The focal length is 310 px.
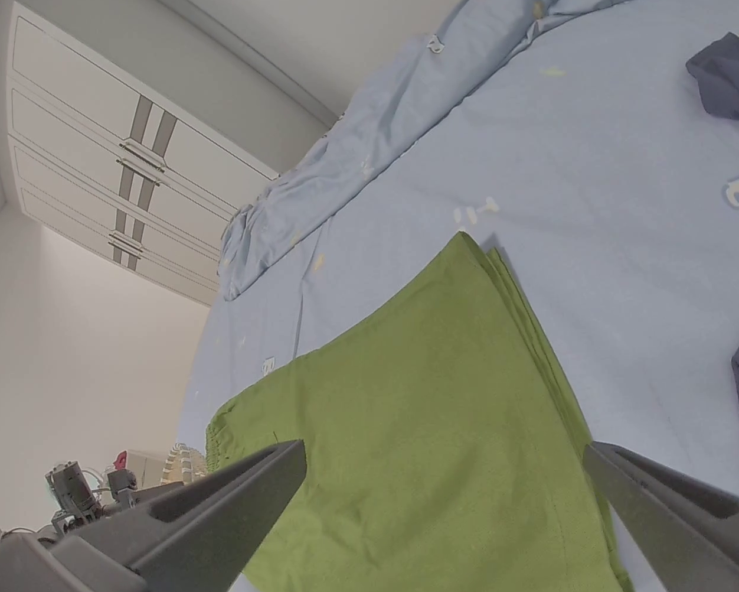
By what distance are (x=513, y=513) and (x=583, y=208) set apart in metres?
0.21

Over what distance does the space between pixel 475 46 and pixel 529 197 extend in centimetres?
32.5

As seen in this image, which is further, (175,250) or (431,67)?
(175,250)

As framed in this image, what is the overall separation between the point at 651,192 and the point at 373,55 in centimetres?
145.4

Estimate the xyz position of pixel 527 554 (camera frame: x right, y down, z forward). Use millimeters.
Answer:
(74, 135, 113)

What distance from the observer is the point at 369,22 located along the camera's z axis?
3.430ft

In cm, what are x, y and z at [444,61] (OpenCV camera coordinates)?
(10.0, -36.6, 39.6)

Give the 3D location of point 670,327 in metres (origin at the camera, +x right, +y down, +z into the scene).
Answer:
(0.157, 0.017, 0.112)

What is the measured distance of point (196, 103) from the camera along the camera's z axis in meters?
1.02

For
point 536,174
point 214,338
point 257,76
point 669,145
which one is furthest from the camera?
point 257,76

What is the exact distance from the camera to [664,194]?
0.13 meters

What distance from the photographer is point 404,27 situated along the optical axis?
1042 millimetres

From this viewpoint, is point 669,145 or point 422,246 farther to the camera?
point 422,246

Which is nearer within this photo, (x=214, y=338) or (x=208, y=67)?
(x=214, y=338)

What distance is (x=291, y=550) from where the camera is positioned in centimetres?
22.7

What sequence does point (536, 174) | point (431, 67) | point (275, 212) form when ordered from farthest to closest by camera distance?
point (275, 212), point (431, 67), point (536, 174)

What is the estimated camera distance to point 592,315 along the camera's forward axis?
0.497ft

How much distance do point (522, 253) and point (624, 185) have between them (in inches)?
3.66

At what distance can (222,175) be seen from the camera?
1.25m

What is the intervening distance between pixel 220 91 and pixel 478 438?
4.961ft

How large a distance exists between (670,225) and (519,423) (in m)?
0.16

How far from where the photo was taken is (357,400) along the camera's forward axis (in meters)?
0.27

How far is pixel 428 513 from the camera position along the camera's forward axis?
165mm
